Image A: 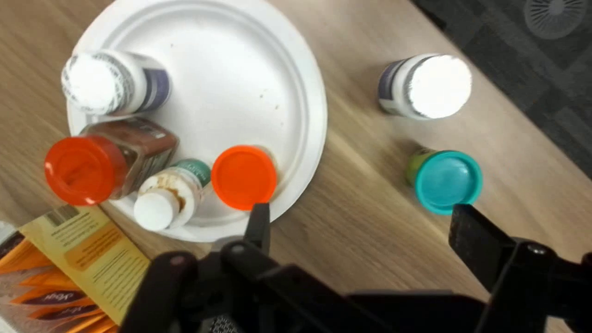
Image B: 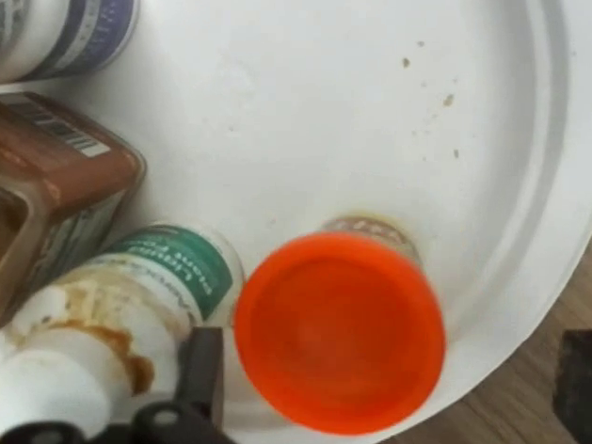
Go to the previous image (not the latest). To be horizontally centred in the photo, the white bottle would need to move right.
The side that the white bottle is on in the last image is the left.
